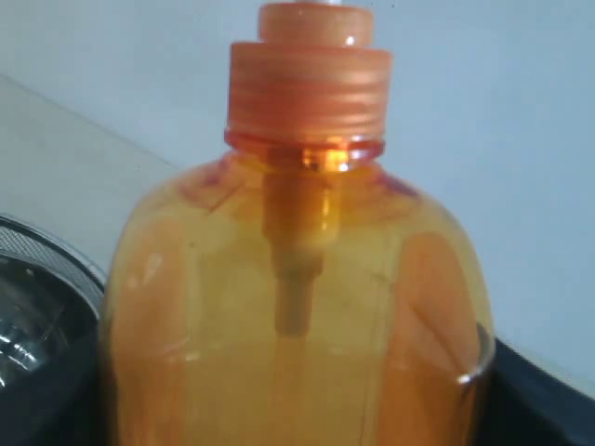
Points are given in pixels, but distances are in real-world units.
Input: How far would I have to move to get from pixel (80, 49) to pixel (576, 272) in a straight line?
Output: ~58.1 centimeters
Input: Report the depth value at pixel (576, 272).
Output: ~46.0 centimeters
Input: Is pixel (67, 262) farther from the camera than pixel (130, 138)? Yes or no?
Output: no
Input: Please tell me the depth of pixel (578, 65) as seen from the camera.
Output: ~39.1 centimeters
